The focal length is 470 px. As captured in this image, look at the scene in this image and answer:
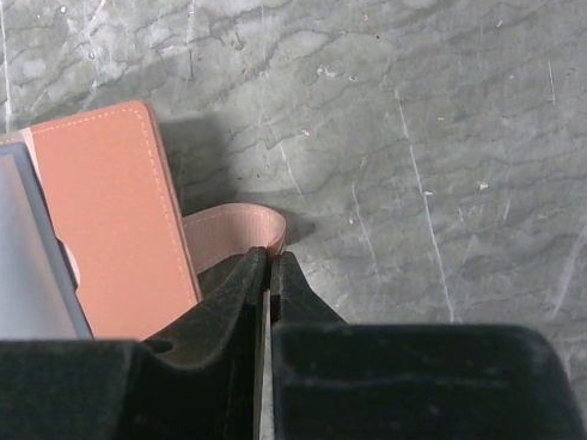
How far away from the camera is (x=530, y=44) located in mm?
141

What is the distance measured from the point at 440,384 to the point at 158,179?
0.416 feet

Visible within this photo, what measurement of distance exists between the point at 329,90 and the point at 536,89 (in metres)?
0.065

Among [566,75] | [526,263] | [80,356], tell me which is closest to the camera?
[80,356]

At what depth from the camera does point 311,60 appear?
0.155 m

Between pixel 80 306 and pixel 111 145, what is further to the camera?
pixel 80 306

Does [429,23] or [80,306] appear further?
[80,306]

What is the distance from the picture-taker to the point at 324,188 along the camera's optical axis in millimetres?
168

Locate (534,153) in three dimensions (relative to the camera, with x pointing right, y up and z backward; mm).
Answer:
(78, 22, -151)

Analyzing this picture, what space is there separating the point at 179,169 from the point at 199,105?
0.083 feet

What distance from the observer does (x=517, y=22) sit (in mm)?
140

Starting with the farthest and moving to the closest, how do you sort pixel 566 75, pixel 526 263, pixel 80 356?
pixel 526 263
pixel 566 75
pixel 80 356

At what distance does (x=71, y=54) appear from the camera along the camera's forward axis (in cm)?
17.0

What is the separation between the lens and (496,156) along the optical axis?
0.503 ft

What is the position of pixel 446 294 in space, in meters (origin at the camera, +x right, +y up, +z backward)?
(0.056, -0.027, -0.172)

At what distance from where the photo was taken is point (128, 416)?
0.032 meters

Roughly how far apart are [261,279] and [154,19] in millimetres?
102

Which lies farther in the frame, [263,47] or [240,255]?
[240,255]

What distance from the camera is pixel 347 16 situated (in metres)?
0.148

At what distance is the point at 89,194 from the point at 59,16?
68 millimetres

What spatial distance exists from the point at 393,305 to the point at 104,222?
108mm

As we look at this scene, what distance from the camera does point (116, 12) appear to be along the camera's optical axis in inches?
6.38

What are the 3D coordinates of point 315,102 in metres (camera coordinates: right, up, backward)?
(0.007, 0.040, -0.159)
